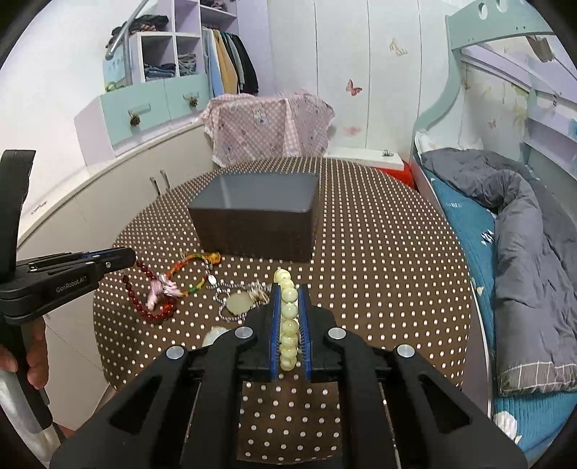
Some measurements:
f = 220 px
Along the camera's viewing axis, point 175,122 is 94 centimeters out.
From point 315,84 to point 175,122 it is 107 centimeters.
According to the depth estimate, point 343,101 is 143 centimeters from the camera.
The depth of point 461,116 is 112 centimeters.
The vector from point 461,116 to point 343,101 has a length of 96 centimeters.
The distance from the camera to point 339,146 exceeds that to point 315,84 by 24 centimeters.
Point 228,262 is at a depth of 26 centimeters.
